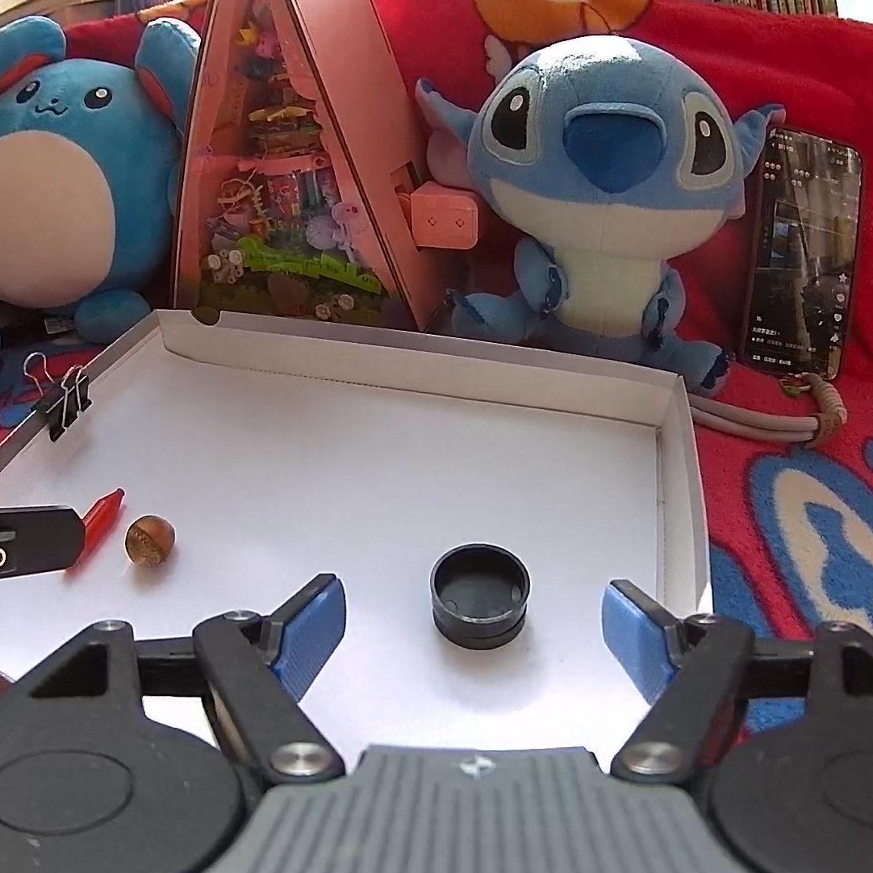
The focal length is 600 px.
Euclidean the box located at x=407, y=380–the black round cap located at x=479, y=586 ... 13.4 centimetres.
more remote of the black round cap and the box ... The box.
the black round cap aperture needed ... 3.4 centimetres.
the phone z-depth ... 33.3 centimetres.
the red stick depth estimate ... 22.1 centimetres.
